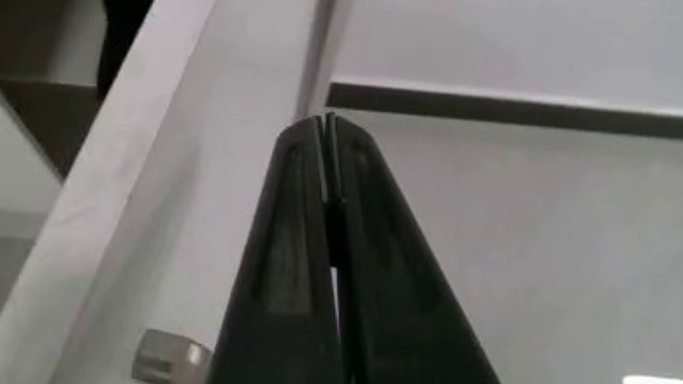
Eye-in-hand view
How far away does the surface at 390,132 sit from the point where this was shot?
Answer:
97.7 cm
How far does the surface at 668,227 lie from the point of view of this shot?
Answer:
101.6 cm
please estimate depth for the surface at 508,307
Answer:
93.5 cm
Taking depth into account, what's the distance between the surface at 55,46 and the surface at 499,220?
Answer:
71.2 cm
